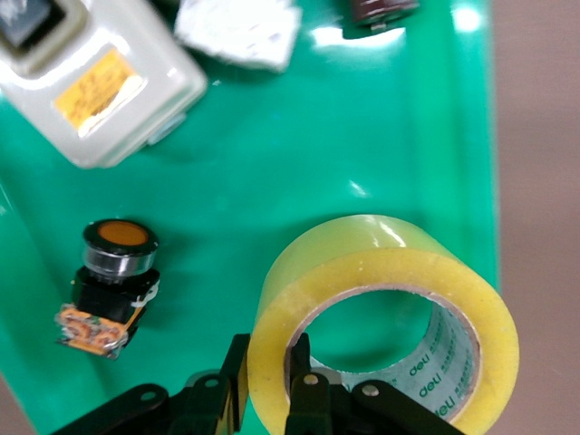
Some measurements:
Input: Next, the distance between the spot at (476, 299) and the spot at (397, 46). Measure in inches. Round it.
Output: 5
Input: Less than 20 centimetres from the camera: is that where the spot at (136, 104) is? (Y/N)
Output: Y
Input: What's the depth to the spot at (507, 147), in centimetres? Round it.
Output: 18
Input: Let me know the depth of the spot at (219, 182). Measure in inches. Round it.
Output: 7
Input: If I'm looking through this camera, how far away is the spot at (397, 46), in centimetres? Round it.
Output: 16
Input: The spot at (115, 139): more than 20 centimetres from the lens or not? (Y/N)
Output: N
